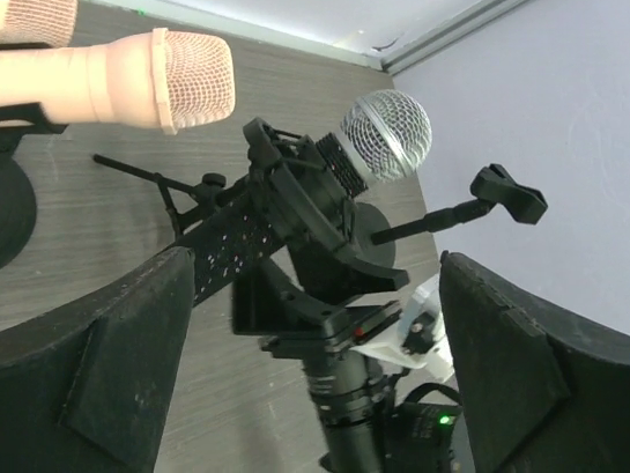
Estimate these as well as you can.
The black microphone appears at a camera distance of 10.4 inches.
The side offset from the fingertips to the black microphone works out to 0.2 inches to the left.
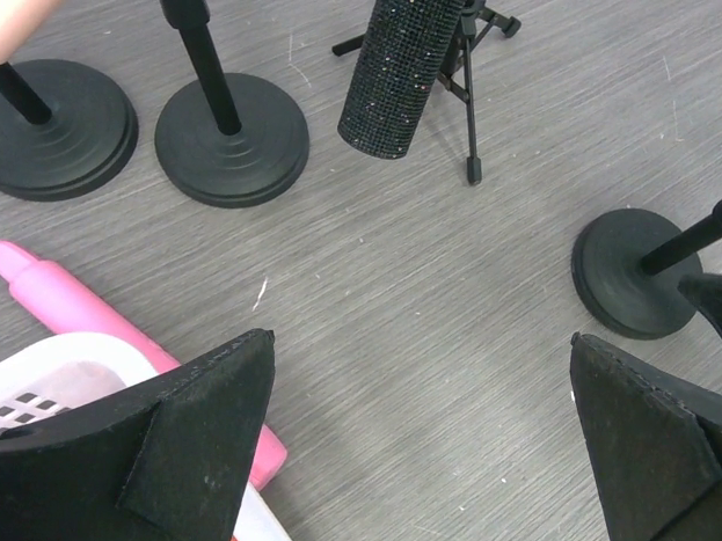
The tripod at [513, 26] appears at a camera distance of 17.8 inches.
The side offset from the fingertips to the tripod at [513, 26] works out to 3.1 inches to the right.
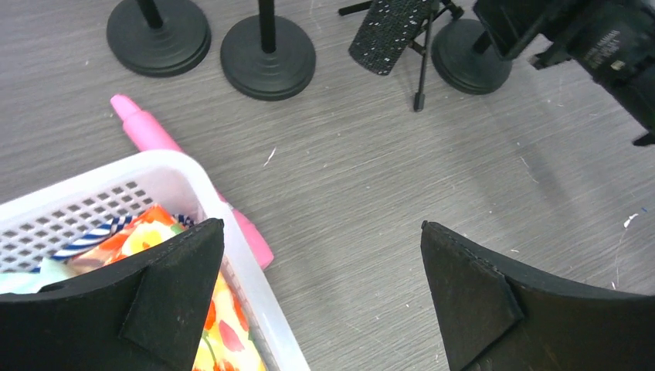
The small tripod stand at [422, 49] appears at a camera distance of 15.3 inches.
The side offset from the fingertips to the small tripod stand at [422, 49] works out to 4.5 inches to the right.
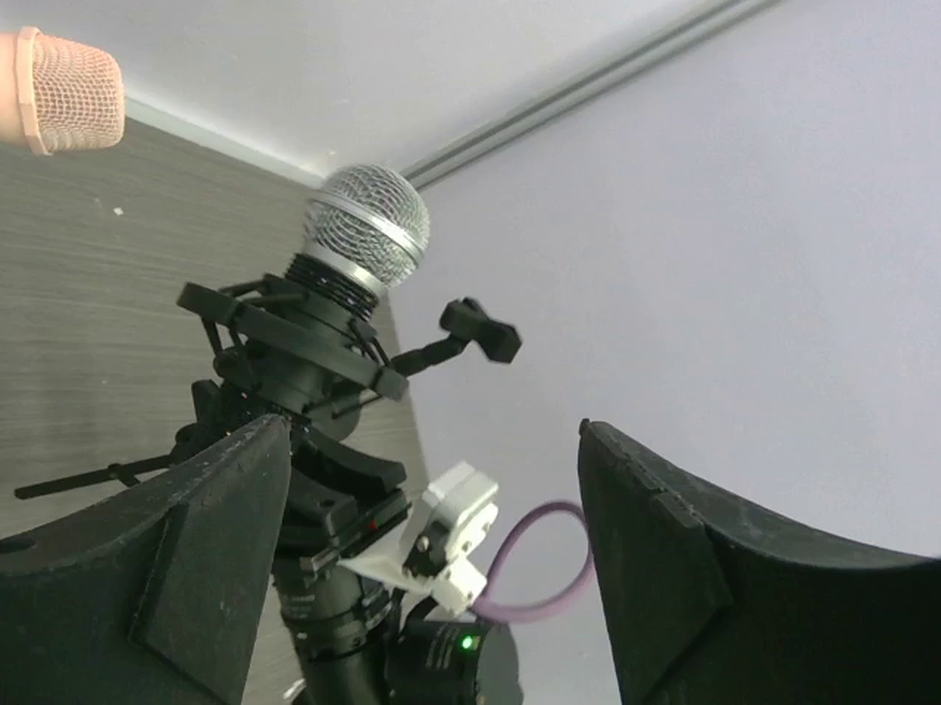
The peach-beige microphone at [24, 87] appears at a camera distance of 9.5 inches.
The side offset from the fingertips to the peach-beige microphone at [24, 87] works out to 6.2 inches to the left.
